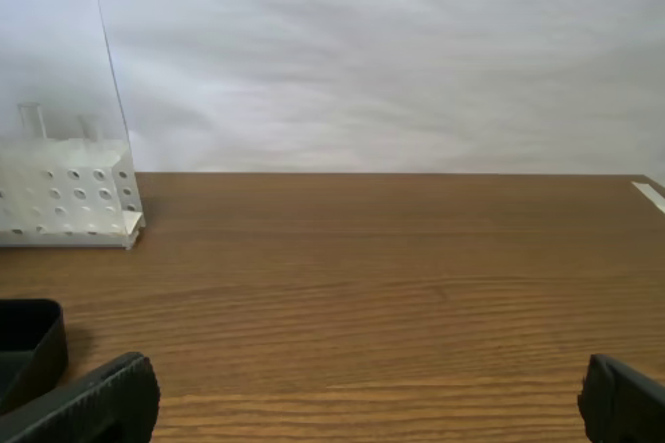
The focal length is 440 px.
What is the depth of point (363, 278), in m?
0.425
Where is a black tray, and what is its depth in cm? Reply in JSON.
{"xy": [3, 348], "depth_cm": 30.9}
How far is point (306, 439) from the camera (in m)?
0.275
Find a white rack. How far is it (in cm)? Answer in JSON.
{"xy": [34, 192], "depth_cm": 39.6}
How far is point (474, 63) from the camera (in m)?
0.575
